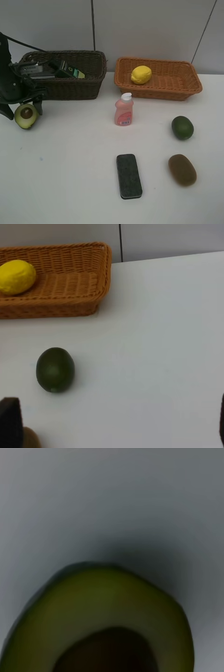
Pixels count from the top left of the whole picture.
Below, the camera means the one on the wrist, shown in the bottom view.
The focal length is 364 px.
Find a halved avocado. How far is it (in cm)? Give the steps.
Location: (96, 656)
Opposite edges: (3, 648), (192, 648)
Apparent size = 192 - 3 = 189 px
Real size ≈ 5.9 cm
Depth = focal length * real size / apparent size = 364 * 5.9 / 189 = 11.4 cm
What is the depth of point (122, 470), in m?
0.134
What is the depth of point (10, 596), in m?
0.147
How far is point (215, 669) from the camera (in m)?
0.160
